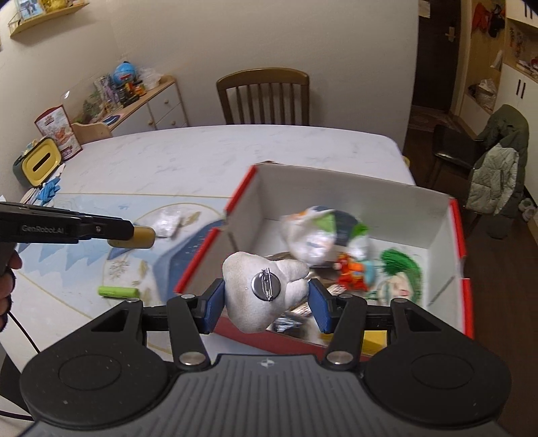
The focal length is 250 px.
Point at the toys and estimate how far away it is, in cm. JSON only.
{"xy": [323, 235], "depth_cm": 29.4}
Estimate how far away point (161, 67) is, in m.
1.139
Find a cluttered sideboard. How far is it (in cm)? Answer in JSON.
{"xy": [147, 101], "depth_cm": 100.9}
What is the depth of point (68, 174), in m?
0.681
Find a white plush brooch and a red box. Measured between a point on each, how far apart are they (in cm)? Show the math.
White plush brooch: pixel (259, 293), depth ≈ 13.3 cm
Red box: pixel (457, 235), depth ≈ 22.8 cm
Gap in the image plane ≈ 22.4 cm
Depth gap = 22.8 − 13.3 = 9.5 cm
Total distance = √(gap in the image plane² + depth gap²) = √(22.4² + 9.5²) = 24.3 cm
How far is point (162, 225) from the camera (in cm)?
41.0
